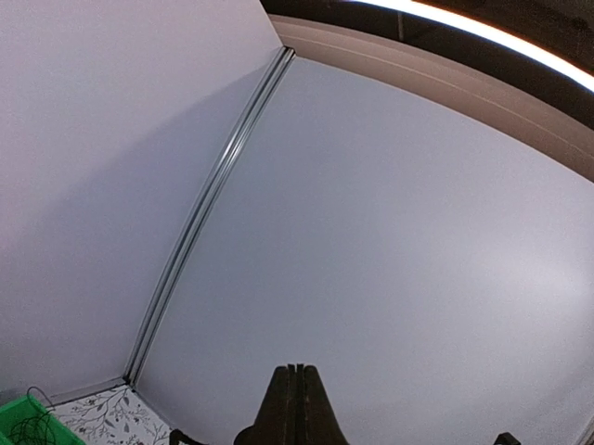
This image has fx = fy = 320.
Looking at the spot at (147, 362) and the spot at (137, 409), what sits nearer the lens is the spot at (137, 409).
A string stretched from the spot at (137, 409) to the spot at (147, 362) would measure 0.137 m.
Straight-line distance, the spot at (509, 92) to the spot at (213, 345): 2.249 m.
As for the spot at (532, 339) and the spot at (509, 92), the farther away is the spot at (509, 92).
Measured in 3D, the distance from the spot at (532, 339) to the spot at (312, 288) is 0.470 m.
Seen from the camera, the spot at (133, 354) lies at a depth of 0.696 m.
